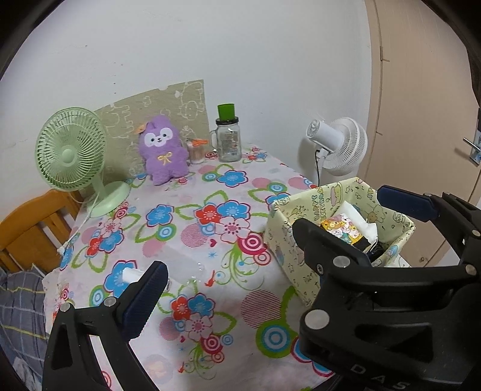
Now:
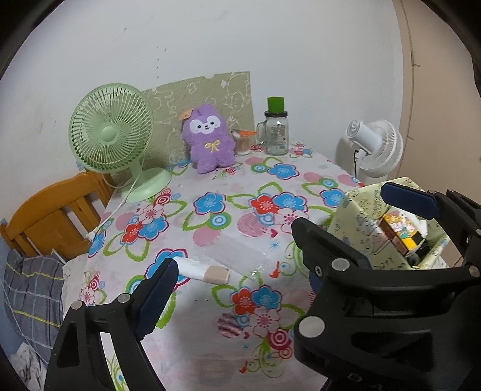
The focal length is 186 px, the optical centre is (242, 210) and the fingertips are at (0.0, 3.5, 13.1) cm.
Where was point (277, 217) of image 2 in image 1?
[218, 226]
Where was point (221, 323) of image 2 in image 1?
[162, 328]
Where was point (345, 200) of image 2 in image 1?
[272, 209]
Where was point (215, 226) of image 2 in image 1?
[161, 237]
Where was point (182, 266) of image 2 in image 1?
[131, 276]
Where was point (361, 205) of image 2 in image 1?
[296, 212]
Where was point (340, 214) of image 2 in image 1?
[270, 224]
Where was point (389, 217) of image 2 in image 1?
[328, 223]
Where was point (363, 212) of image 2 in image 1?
[288, 222]
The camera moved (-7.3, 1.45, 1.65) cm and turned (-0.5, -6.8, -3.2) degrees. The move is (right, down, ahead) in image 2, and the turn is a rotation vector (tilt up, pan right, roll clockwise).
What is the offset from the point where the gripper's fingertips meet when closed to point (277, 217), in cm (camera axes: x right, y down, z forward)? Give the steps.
Match in image 1: (218, 226)
Lens distortion: small
Corrected for the turn = (218, 226) rotated by (0.5, 6.8, 3.2) degrees = (239, 223)
Shift in x = 239 − 277 = -38 px
Pixels from centre = 239 − 242 = -3 px
Depth = (focal length × move right − pixels from centre × move ahead) / shift = (186 × (-7.3) − (-3) × 1.65) / (-38) = (-1357.8 − (-4.95)) / (-38) = -1352.85 / (-38) = 35.6 cm
Right of the camera = (x − centre x) × depth / focal length = (277 − 242) × 35.6 / 186 = 6.7 cm
Down from the camera = (y − centre y) × depth / focal length = (217 − 210) × 35.6 / 186 = 1.3 cm
From the fingertips = (right, down, depth) − fingertips = (6.7, 1.3, 35.6) − (0.0, 3.5, 13.1) = (6.7, -2.2, 22.5) cm
Between the fingers? no
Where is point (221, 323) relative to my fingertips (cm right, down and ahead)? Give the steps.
Match in image 1: (162, 328)
Lens distortion: too large to triangulate
Depth ≈ 21.1 cm
Right of the camera ≈ -2.8 cm
Down from the camera ≈ 15.0 cm
From the fingertips = (right, down, depth) − fingertips = (-2.8, 15.0, 21.1) − (0.0, 3.5, 13.1) = (-2.8, 11.5, 8.0) cm
Between the fingers? no
